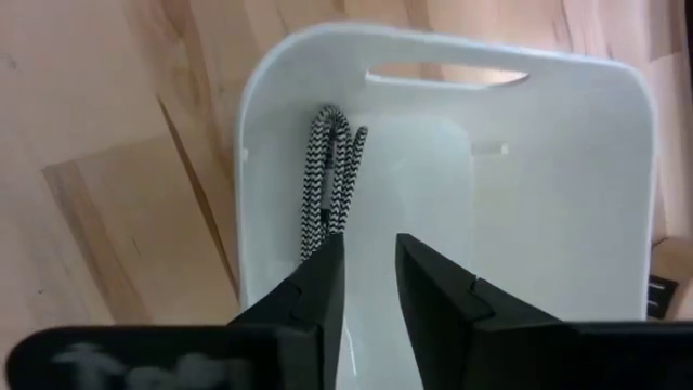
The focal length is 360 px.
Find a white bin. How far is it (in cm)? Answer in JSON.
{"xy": [533, 211], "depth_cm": 15.9}
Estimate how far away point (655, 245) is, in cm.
26.6
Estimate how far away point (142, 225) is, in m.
0.133
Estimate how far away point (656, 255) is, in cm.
25.5
